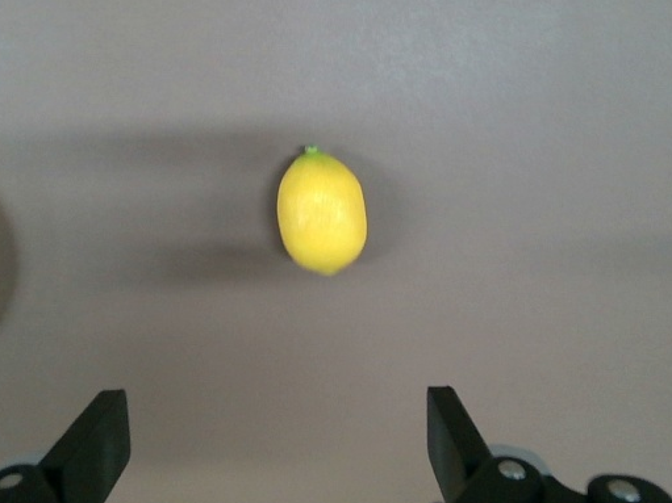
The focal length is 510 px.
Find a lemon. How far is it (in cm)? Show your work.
Pixel: (322, 217)
Opposite edges: (322, 153), (322, 273)
Apparent size = 273 − 153 = 120 px
True size ≈ 8.8 cm
Distance from the camera = focal length × true size / apparent size = 510 × 8.8 / 120 = 37.4 cm
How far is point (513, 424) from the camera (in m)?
0.447
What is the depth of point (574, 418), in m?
0.445
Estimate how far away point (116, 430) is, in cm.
14.0
